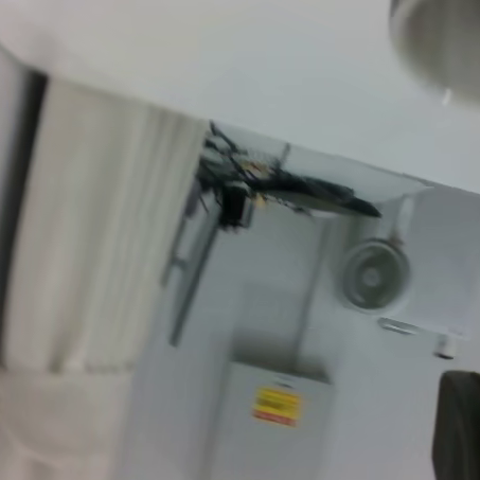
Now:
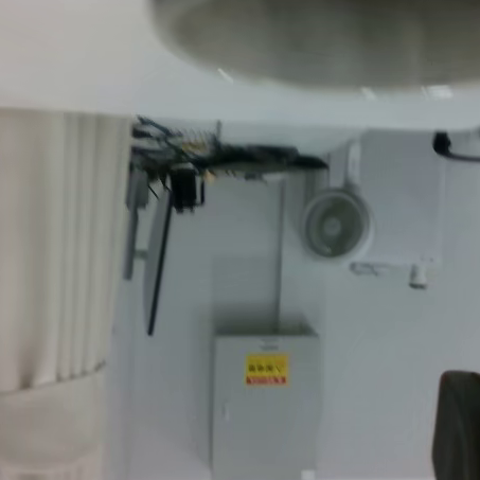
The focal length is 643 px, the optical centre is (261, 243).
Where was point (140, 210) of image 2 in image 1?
[187, 218]
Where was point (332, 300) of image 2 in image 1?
[354, 350]
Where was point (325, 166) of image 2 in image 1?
[376, 215]
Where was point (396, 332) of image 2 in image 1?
[414, 396]
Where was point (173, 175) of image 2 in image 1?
[225, 191]
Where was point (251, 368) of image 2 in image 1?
[261, 401]
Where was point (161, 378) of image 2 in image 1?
[170, 393]
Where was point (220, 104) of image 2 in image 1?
[305, 129]
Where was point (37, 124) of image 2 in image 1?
[121, 116]
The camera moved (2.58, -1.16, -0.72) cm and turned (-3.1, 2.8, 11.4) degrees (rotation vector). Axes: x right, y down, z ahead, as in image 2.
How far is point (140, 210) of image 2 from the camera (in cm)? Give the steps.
Match in image 1: (187, 218)
Lens distortion: small
Without the rotation = (187, 218) rotated by (3.1, -2.8, -11.4) degrees = (148, 201)
Shift in y = 201 - 210 = -9 px, too small to triangulate
Depth by eye: about 209.4 cm
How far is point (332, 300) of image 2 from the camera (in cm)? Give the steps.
Match in image 1: (354, 350)
Lens distortion: small
Without the rotation = (354, 350) rotated by (3.1, -2.8, -11.4) degrees = (337, 297)
Shift in x = 337 - 332 = 5 px, too small to triangulate
Depth by eye: about 320.9 cm
